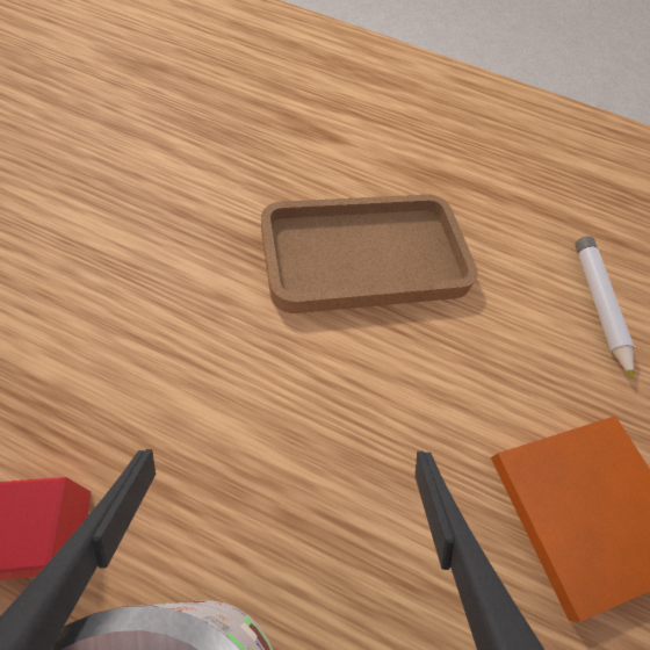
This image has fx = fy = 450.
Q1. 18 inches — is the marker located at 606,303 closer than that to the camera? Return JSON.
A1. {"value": true}

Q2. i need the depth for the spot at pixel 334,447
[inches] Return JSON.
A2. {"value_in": 9.3}

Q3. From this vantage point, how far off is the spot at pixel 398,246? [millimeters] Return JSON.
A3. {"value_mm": 307}

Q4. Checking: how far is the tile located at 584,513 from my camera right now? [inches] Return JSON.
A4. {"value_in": 8.7}

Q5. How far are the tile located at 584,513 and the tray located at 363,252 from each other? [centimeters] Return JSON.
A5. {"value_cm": 19.1}

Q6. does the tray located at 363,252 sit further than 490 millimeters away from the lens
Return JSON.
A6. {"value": false}

